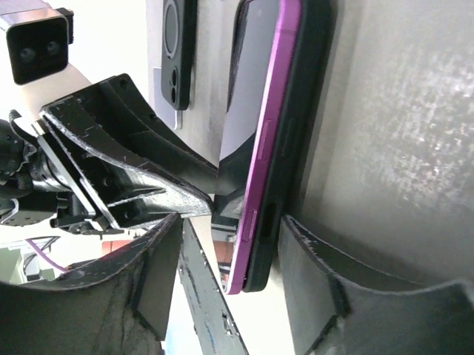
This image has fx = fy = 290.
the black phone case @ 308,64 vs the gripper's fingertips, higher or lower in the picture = higher
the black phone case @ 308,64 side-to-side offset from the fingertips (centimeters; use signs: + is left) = -3.1
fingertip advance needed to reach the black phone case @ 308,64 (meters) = 0.024
